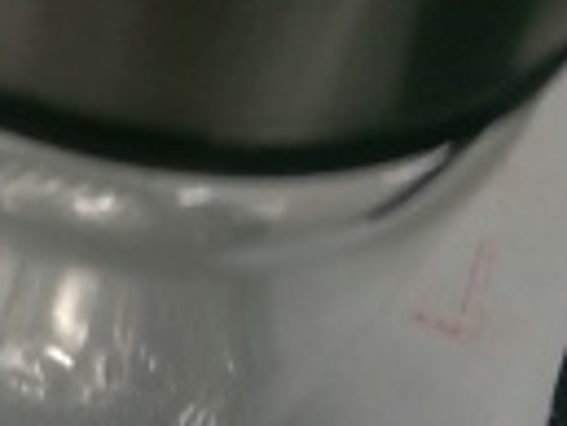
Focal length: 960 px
Q1. How far off is point [169, 340] from whoever took this picture? Report lengths in m. Just the number.
A1. 0.156

Q2. What's the depth of point [72, 384] in this frame? Report lengths in m. Just the number.
A2. 0.146

Q3. Point [507, 331] — depth? Report lengths in m. Just the number.
A3. 0.177

Q4. Which one is deeper in the image, point [498, 164] or point [41, 410]?
A4. point [498, 164]

